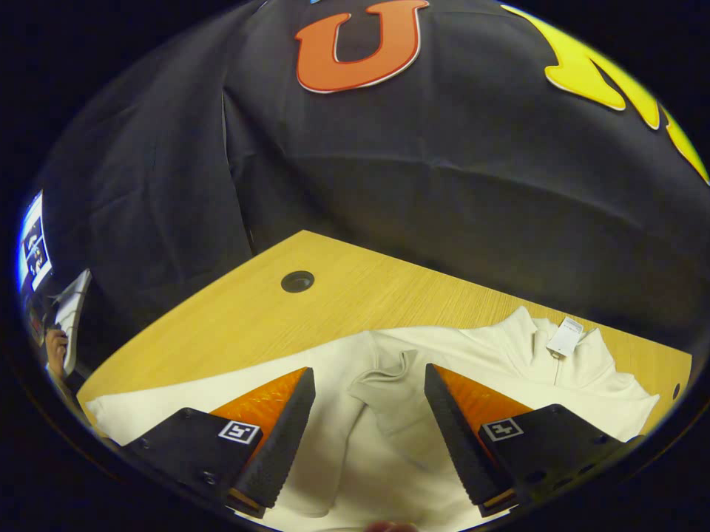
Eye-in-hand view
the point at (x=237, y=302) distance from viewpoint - 34.8 centimeters
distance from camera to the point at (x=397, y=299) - 33.4 centimeters
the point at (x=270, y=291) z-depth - 37.1 centimeters
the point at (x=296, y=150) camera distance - 42.9 centimeters
